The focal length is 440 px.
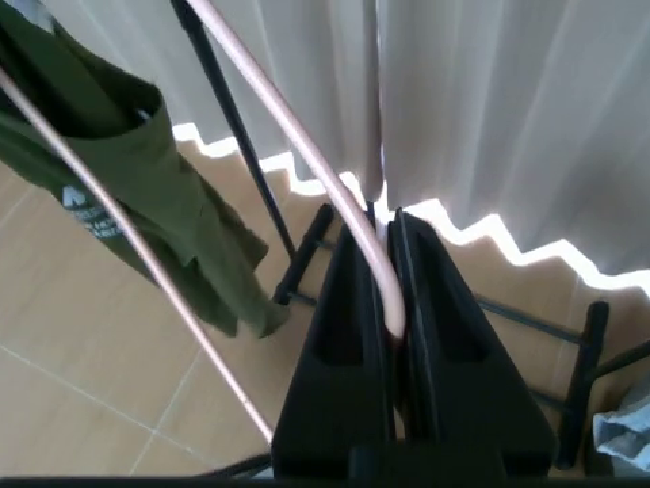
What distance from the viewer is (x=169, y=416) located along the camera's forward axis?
1.096 meters

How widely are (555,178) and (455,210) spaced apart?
268 millimetres

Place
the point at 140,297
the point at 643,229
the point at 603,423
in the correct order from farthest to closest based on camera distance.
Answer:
1. the point at 140,297
2. the point at 643,229
3. the point at 603,423

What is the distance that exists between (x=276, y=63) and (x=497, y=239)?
2.274ft

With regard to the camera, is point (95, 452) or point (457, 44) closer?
point (457, 44)

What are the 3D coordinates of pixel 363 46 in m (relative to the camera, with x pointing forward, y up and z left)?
(0.749, 0.336, -0.066)

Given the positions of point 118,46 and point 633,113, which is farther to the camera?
point 118,46

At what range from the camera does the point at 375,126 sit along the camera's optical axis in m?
0.934

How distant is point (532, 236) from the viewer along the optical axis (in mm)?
1068

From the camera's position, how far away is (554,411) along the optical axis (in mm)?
966

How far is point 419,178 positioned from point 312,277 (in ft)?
1.237

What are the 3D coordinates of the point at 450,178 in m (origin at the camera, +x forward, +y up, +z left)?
(1.031, 0.156, -0.296)

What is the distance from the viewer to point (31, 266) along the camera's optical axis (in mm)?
1307

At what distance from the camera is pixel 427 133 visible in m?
0.901

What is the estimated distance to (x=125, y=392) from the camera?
113.6 cm

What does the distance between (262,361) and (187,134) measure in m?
0.652

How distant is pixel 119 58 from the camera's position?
1.010 meters

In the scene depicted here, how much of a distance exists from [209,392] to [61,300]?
511mm

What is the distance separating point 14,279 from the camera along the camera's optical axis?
1301mm

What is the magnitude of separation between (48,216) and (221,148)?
1.863 ft

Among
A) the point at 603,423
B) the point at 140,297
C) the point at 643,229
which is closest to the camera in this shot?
the point at 603,423

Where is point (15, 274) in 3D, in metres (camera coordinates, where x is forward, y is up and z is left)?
(1.307, -0.087, 0.883)
